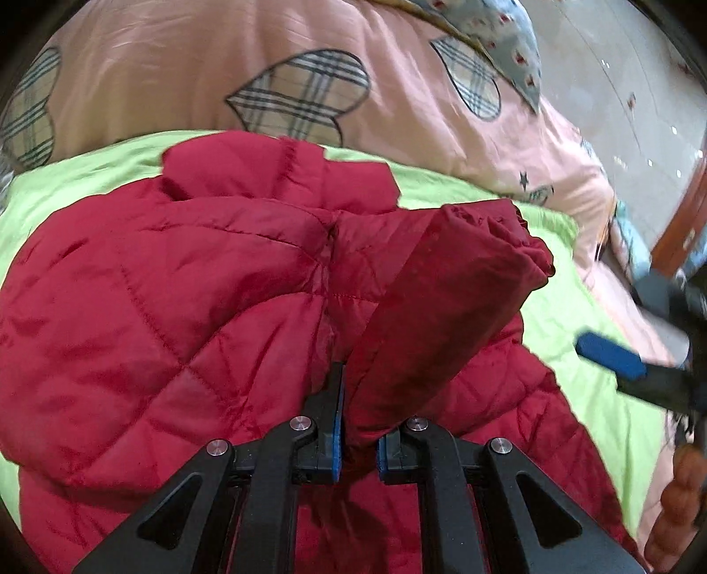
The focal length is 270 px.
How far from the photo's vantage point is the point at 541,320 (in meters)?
0.28

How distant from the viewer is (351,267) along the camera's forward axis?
153mm

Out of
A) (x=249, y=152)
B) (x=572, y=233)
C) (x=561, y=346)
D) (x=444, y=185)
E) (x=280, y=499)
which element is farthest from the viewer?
(x=572, y=233)

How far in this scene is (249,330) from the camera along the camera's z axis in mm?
127

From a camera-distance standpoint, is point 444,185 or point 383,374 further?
point 444,185

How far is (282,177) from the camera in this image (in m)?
0.20

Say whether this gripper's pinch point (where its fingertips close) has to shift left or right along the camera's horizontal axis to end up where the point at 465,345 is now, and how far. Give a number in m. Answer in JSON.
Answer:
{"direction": "right", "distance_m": 0.028}

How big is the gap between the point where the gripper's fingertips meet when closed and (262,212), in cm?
10.7

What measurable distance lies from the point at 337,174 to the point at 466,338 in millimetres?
199

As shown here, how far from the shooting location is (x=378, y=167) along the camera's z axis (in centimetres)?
24.0

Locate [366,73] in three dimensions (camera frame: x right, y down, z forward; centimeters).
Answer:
(1.3, -28.8, 26.0)

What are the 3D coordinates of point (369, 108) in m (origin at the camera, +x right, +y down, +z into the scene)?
(0.017, -0.254, 0.301)

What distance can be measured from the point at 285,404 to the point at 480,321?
0.279 ft

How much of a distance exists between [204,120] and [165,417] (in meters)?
0.34

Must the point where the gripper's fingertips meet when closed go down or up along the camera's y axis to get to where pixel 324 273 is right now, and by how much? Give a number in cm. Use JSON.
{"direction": "up", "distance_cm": 5.0}

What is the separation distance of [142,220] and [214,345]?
10.1 centimetres

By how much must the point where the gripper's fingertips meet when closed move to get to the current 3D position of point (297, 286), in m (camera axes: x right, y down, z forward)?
(-0.033, -0.042, 0.020)

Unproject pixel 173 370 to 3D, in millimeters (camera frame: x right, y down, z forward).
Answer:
(-88, 34, 106)

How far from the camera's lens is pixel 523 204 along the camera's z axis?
0.45 meters

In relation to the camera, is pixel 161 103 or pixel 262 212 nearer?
pixel 262 212

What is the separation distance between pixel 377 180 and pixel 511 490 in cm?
23.9

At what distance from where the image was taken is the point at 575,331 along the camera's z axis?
0.931 feet

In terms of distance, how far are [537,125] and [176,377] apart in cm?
63.5

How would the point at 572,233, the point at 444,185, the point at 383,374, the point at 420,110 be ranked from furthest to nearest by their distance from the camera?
the point at 572,233, the point at 444,185, the point at 420,110, the point at 383,374

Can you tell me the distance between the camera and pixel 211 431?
10.0 centimetres

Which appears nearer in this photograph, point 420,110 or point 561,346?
point 561,346

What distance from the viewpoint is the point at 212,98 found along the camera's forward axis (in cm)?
23.4
